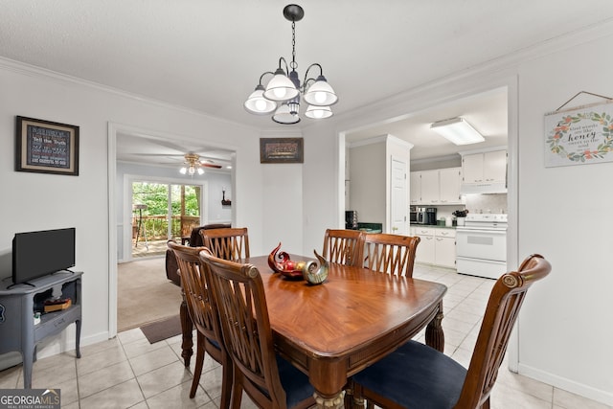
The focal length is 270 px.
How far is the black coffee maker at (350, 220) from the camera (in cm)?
459.4
